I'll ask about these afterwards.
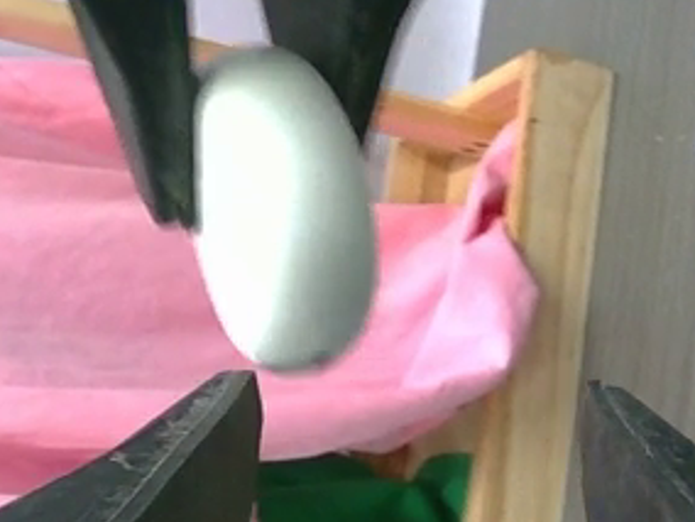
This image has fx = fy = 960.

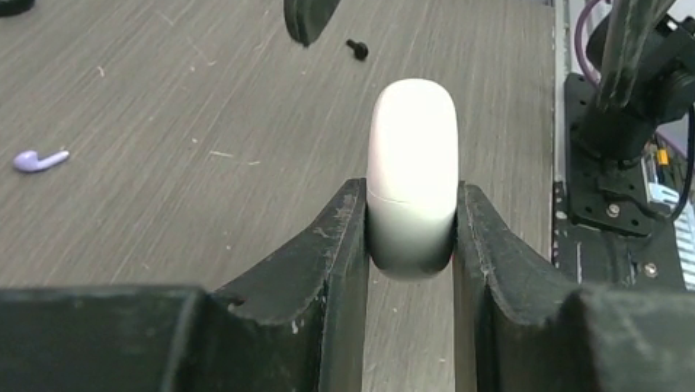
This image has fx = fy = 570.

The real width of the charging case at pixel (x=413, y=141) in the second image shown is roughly 20 mm.
